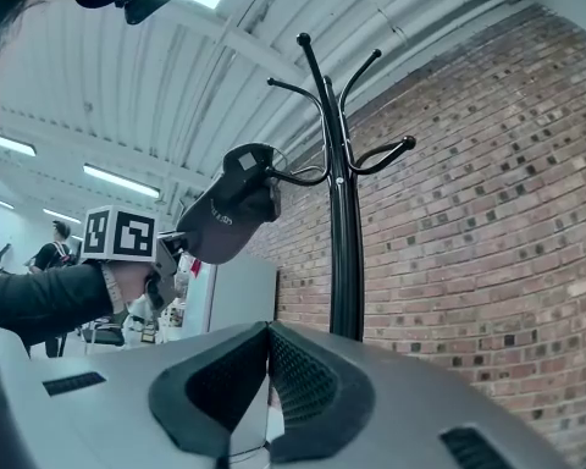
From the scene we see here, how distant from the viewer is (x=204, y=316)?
94.5 centimetres

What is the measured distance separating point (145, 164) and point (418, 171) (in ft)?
8.77

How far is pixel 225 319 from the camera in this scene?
1.03 m

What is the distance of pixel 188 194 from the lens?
2639mm

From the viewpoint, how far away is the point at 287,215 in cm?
157.6

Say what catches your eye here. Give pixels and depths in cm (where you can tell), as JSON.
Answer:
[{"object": "stand", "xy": [342, 219], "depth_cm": 29.0}, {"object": "cap", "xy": [230, 209]}]

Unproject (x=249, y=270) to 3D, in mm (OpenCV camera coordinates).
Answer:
(-295, 251, 1235)

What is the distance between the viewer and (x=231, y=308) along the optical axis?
1074 mm

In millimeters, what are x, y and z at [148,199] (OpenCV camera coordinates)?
(-2513, -592, 2615)

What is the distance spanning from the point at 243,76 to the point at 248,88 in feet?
0.39

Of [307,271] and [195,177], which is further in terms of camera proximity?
[195,177]

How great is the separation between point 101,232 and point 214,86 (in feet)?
5.80

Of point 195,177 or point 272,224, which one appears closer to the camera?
point 272,224

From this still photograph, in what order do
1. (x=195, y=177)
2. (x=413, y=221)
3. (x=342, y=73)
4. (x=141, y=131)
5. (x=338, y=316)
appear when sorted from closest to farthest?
(x=338, y=316) → (x=413, y=221) → (x=342, y=73) → (x=141, y=131) → (x=195, y=177)

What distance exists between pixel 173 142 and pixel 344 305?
234.3cm

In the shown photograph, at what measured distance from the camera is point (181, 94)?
4.060 feet

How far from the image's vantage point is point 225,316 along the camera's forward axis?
1030 mm

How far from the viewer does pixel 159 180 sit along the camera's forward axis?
2245 millimetres
